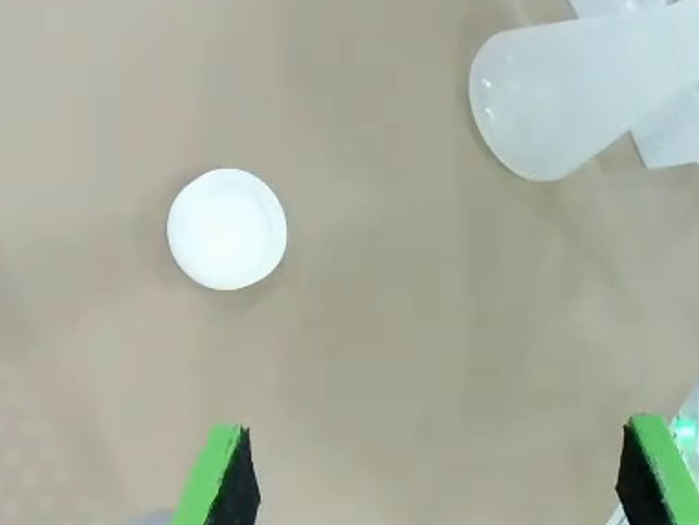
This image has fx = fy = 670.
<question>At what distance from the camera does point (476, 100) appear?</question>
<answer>39.6 cm</answer>
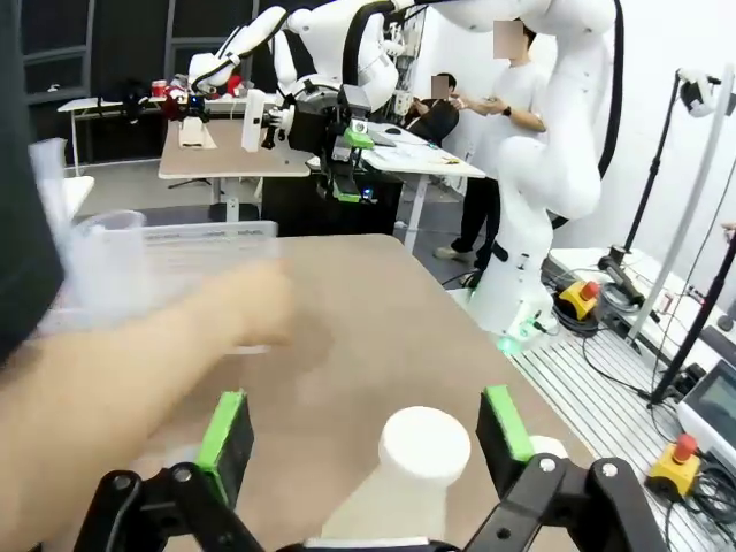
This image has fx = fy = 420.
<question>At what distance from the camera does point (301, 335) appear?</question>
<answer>55.6 cm</answer>
